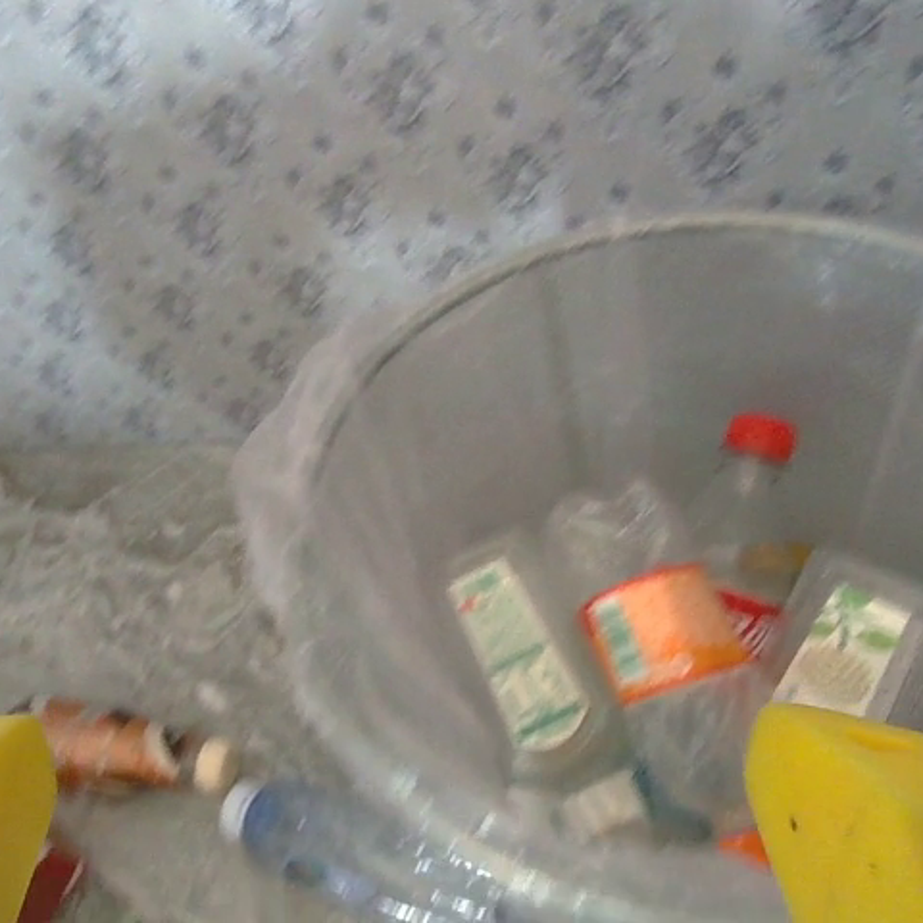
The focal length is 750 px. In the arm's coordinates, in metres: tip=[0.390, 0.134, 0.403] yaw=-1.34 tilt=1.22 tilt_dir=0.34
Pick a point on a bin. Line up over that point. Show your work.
Bin: pixel (349, 383)
Going straight down, the gripper lands: below the image
Offset right in the image ≈ -0.045 m
Offset up in the image ≈ 0.191 m
Image right, in the arm's axes = (cos(yaw), sin(yaw)) = (cos(-1.34), sin(-1.34)) = (0.229, -0.973)
Image up, in the arm's axes = (-sin(yaw), cos(yaw)) = (0.973, 0.229)
Move = offset right × image right + offset up × image up = -0.045 × (0.229, -0.973) + 0.191 × (0.973, 0.229) = (0.176, 0.088) m
Goal = tip + move = (0.390, 0.134) + (0.176, 0.088) = (0.566, 0.222) m
Length of the move = √(0.176² + 0.088²) = 0.197 m
Lined up already (within 0.02 m)? 0.197 ≥ 0.02, so no
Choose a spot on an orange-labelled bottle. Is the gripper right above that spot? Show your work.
Orange-labelled bottle: pixel (660, 633)
Going straight down, the gripper lands: below the image
Offset right in the image ≈ 0.051 m
Offset up in the image ≈ 0.106 m
Image right, in the arm's axes = (cos(yaw), sin(yaw)) = (cos(-1.34), sin(-1.34)) = (0.229, -0.973)
Image up, in the arm's axes = (-sin(yaw), cos(yaw)) = (0.973, 0.229)
Move = offset right × image right + offset up × image up = 0.051 × (0.229, -0.973) + 0.106 × (0.973, 0.229) = (0.115, -0.025) m
Goal = tip + move = (0.390, 0.134) + (0.115, -0.025) = (0.505, 0.109) m
Length of the move = √(0.115² + (-0.025)²) = 0.118 m
Lined up (within 0.02 m)? 0.118 ≥ 0.02, so no
